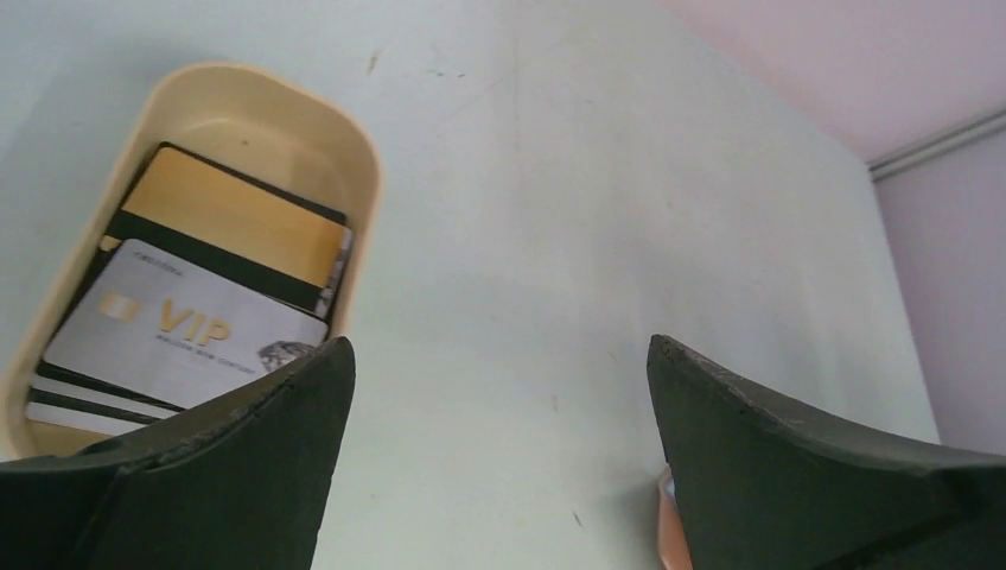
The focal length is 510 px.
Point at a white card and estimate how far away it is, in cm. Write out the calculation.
Position in the image: (172, 333)
Endpoints: (160, 399), (215, 274)
Apparent size = √((215 − 160)² + (399 − 274)²) = 137 px
True size ≈ 5.4 cm
Distance from the camera = focal length × true size ÷ apparent size = 510 × 5.4 ÷ 137 = 20.1 cm
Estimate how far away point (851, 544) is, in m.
0.063
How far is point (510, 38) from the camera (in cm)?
40.9
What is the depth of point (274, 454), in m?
0.099
